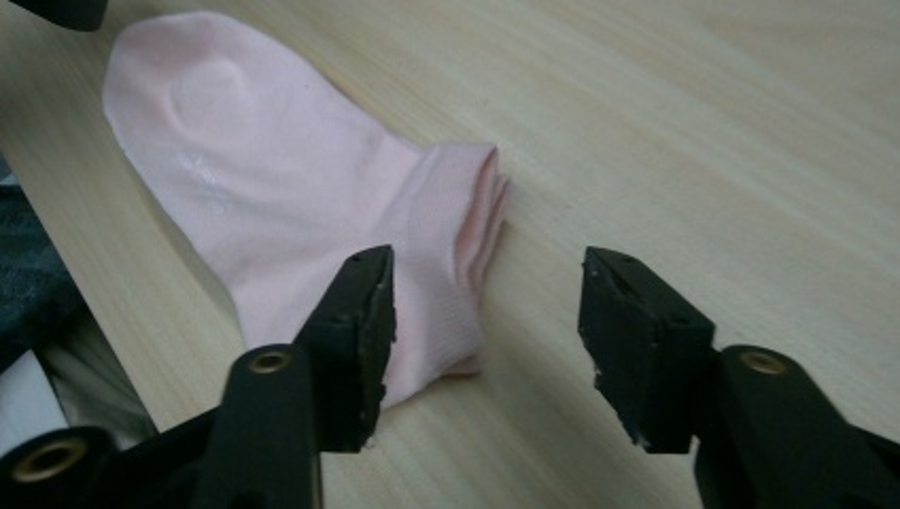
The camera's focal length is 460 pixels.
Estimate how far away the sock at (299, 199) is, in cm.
17.2
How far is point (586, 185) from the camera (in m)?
0.157
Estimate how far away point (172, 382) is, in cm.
15.9
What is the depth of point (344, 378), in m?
0.074
